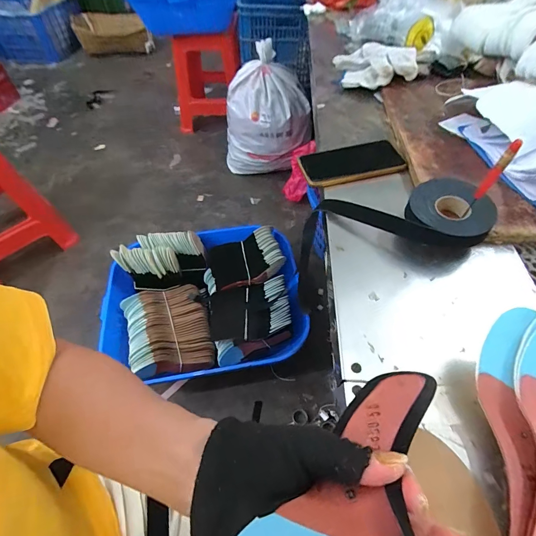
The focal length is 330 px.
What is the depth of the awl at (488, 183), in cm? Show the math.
Endpoints: (520, 139), (461, 217)
True size ~ 10.9 cm
Apparent size = sqrt((520 - 461)**2 + (217 - 139)**2) = 98 px
Distance from the camera = focal length * true size / apparent size = 330 * 10.9 / 98 = 36.7 cm
